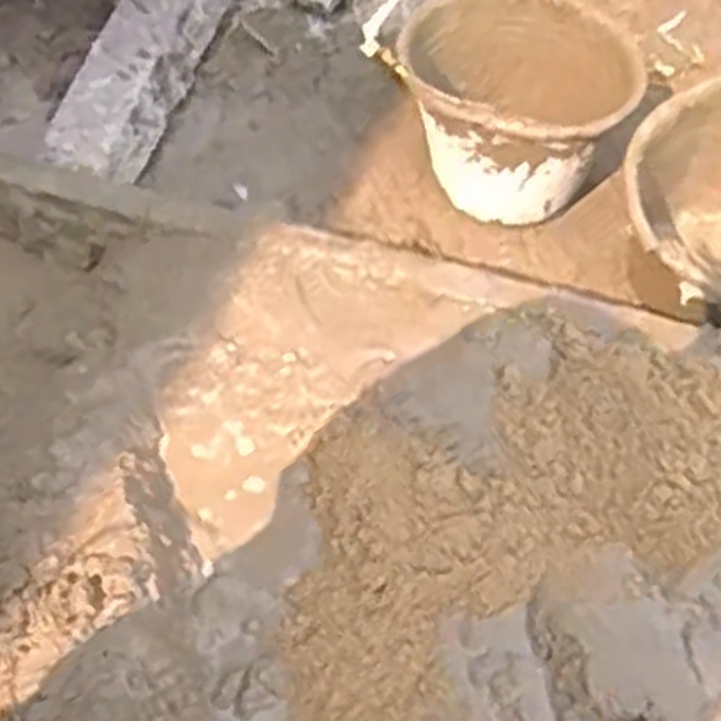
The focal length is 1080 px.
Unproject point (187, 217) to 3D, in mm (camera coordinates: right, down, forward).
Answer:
(-207, -170, 1333)

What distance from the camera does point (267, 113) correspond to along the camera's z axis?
1.594m

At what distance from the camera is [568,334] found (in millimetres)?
1216

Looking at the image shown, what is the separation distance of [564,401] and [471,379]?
0.345ft

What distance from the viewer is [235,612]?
1065 millimetres

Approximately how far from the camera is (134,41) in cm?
154.0

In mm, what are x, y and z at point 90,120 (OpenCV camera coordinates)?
(-351, -311, 1470)

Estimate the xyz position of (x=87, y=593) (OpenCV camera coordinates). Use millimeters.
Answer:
(-260, 222, 1028)

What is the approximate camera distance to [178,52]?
156.6 centimetres

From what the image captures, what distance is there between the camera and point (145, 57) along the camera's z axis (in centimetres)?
152.2

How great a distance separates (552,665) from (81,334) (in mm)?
646

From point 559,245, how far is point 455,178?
0.569 ft

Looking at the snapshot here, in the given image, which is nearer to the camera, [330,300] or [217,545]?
[217,545]

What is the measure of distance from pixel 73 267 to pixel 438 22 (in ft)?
1.875

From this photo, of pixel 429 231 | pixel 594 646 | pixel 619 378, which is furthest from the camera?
pixel 429 231

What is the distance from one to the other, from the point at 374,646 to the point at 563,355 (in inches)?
15.48

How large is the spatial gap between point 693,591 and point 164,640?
529 millimetres

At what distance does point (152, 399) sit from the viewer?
119.0 centimetres

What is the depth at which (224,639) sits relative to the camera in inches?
41.23

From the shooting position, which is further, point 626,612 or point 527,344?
point 527,344

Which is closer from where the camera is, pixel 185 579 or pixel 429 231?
pixel 185 579

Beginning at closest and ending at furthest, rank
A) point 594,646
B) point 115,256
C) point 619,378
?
point 594,646 → point 619,378 → point 115,256

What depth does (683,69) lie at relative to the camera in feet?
5.315
